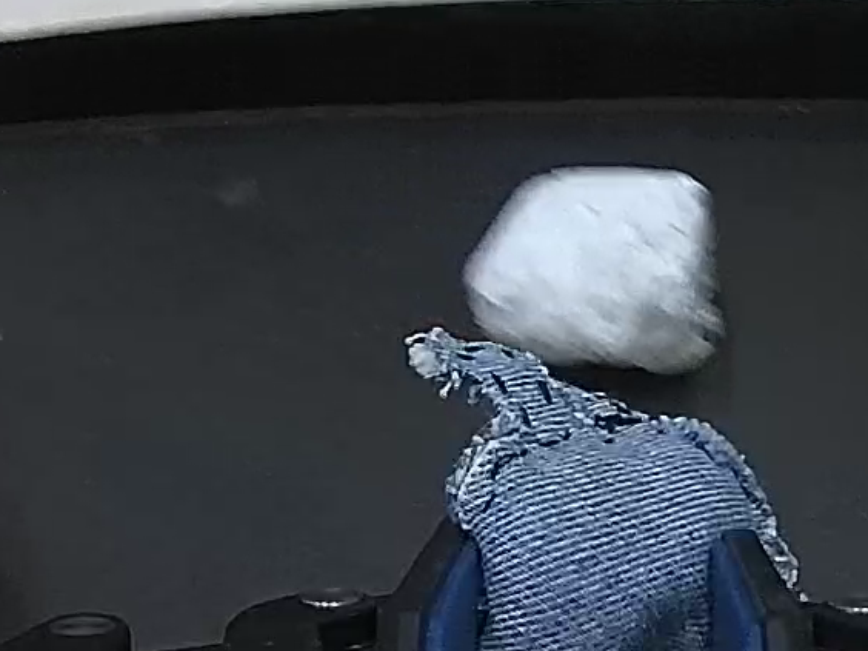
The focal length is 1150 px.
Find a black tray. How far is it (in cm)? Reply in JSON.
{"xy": [108, 337], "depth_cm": 25.6}
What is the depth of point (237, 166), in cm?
29.4
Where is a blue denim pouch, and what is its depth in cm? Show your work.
Position in the image: (593, 568)
Opposite edges: (479, 560), (771, 512)
Span in the image = sqrt((771 - 479)^2 + (560 - 512)^2) = 296 px
Physical span: about 3.3 cm
Depth = focal length * physical span / span in the image = 1150 * 3.3 / 296 = 12.8 cm
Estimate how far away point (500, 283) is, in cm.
22.2
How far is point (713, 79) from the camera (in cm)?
28.6
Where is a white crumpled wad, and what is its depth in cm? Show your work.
Position in the image: (593, 268)
Opposite edges: (462, 271), (716, 271)
Span in the image = 716 - 462 = 254 px
Physical span: about 5.0 cm
Depth = focal length * physical span / span in the image = 1150 * 5.0 / 254 = 22.6 cm
